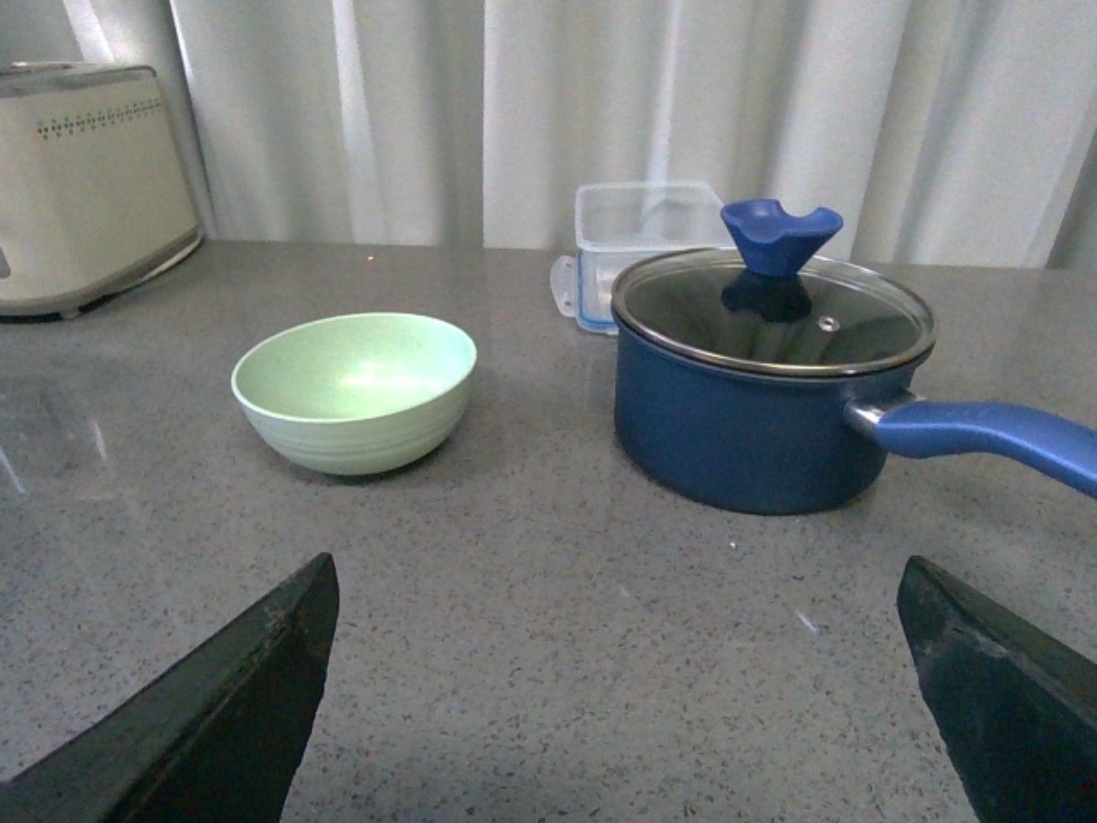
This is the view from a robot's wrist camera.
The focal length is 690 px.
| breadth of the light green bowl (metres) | 0.121 |
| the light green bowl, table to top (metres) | 0.057 |
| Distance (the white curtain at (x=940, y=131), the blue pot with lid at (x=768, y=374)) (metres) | 0.529 |
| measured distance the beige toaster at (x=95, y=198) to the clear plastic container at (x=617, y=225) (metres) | 0.480 |
